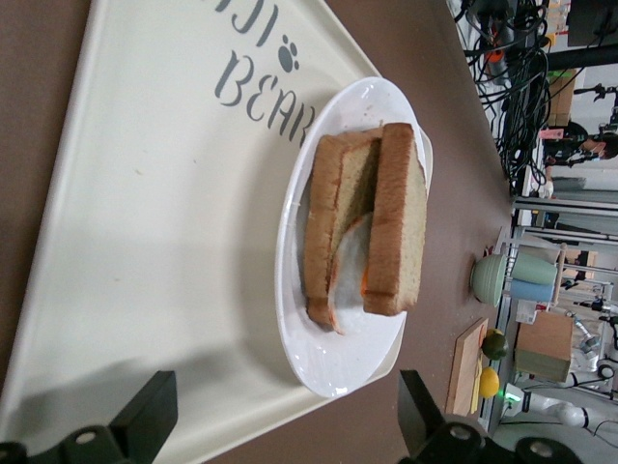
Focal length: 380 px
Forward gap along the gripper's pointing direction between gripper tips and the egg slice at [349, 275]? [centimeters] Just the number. 9.5
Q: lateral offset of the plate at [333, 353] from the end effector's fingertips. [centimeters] 2.7 right
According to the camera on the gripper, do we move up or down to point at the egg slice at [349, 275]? up
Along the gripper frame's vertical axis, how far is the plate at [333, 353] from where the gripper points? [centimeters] 3.9 down
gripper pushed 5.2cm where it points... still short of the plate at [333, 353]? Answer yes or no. Yes
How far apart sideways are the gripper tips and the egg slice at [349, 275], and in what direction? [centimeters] 3.6 right
